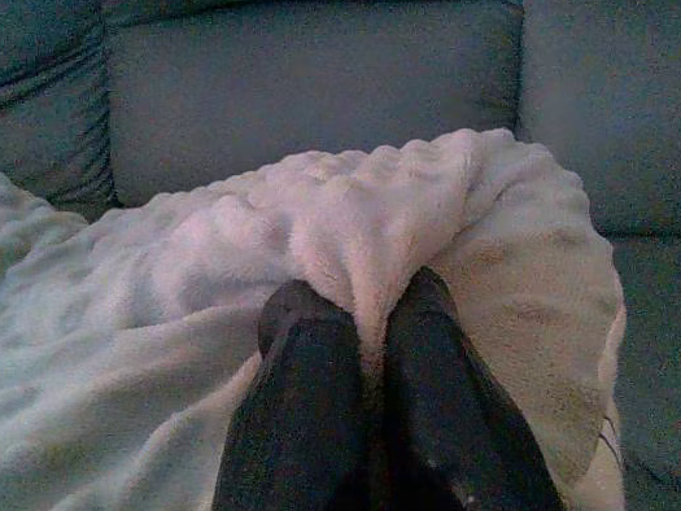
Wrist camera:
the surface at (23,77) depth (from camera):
632 mm
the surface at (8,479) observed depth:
79 mm
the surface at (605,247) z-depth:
138 mm
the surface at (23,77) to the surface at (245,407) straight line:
727 mm
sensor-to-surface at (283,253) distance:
101 mm
